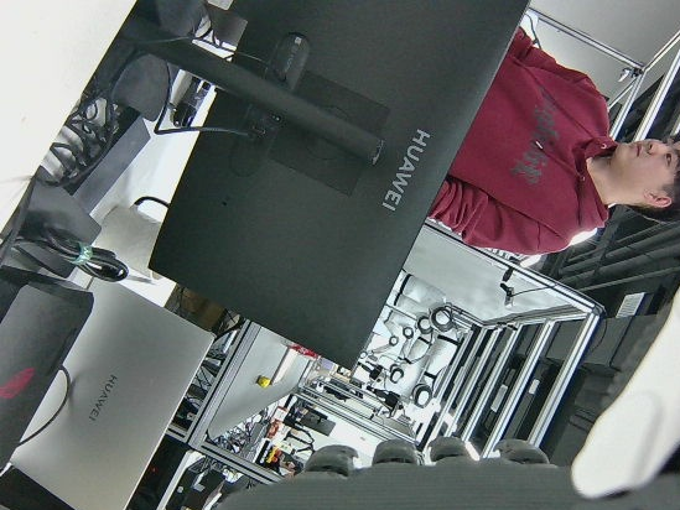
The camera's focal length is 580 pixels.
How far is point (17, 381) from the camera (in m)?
0.71
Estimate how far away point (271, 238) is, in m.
0.75
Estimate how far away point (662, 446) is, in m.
0.10
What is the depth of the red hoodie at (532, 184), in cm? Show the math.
True size ≈ 49.1 cm
Endpoints: (501, 248), (586, 75)
Size in pixels = √((586 - 501)² + (248 - 75)²) = 193 px
Depth = focal length · true size / size in pixels = 580 · 49.1 / 193 = 147.6 cm
